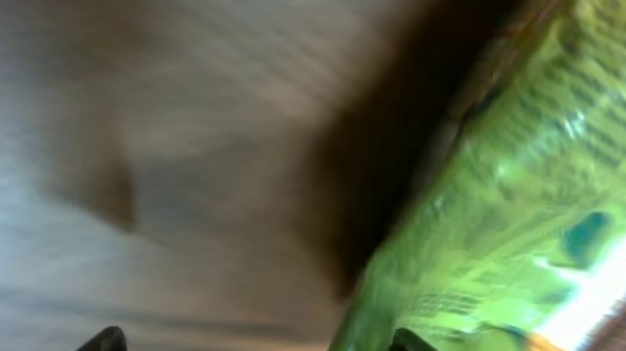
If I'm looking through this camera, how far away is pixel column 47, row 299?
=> 11.0cm, roughly.
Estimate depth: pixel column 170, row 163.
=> It's 10.6cm away.
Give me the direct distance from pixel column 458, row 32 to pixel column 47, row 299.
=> ~11.9cm
